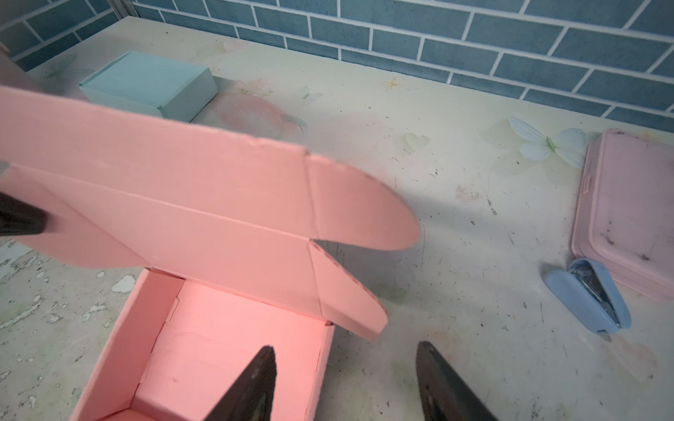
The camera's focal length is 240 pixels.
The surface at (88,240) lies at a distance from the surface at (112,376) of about 0.10m.
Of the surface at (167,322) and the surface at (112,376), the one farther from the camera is the surface at (167,322).
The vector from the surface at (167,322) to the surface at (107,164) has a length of 0.19m.
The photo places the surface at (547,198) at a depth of 0.30m.
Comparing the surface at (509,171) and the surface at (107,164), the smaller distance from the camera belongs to the surface at (107,164).
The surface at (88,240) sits 0.14m from the camera.
